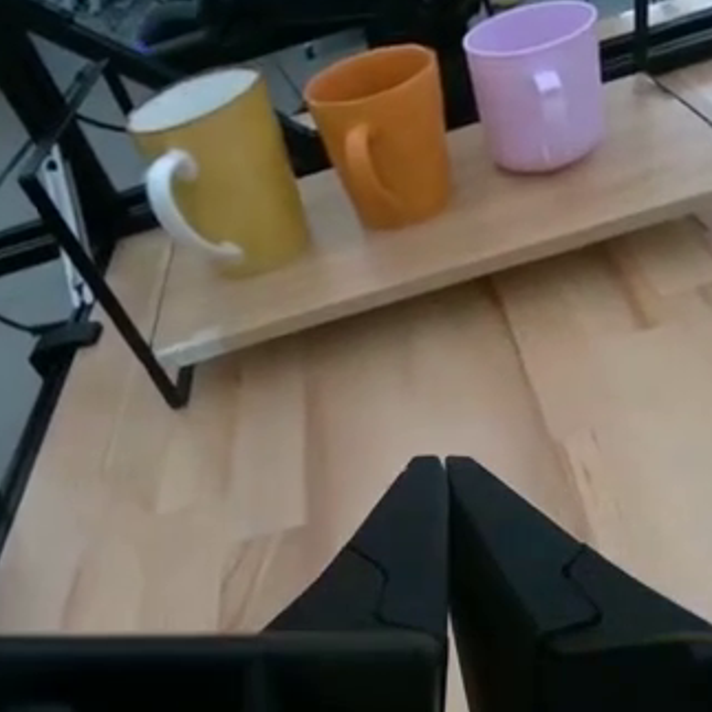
Q1. Camera distance of the white handle at column 177, row 166?
A1. In this image, the depth of the white handle at column 177, row 166 is roughly 16.9 inches.

Q2. Am I right that the light purple mug at column 534, row 56 is wider than 4 inches?
A2. no

Q3. What would a ruler say the orange mug at column 393, row 111 is, lengthwise?
A3. Along its longest axis, the orange mug at column 393, row 111 measures 4.6 inches.

Q4. The orange mug at column 393, row 111 — how wide is it in reality?
A4. To fit around the orange mug at column 393, row 111, the fingers should spread 3.1 inches.

